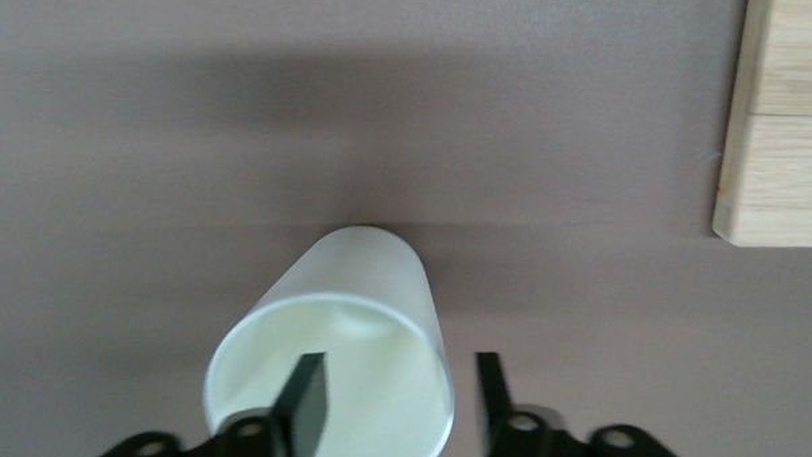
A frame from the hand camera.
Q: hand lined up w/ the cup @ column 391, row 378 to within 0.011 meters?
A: no
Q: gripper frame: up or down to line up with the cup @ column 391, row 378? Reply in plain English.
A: In the gripper's frame, pointing straight at the cup @ column 391, row 378 requires the gripper to move down.
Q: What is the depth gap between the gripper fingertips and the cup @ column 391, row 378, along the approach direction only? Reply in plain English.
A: Depth-wise, along the approach, the cup @ column 391, row 378 lies in front of the fingers by 4.2 centimeters.
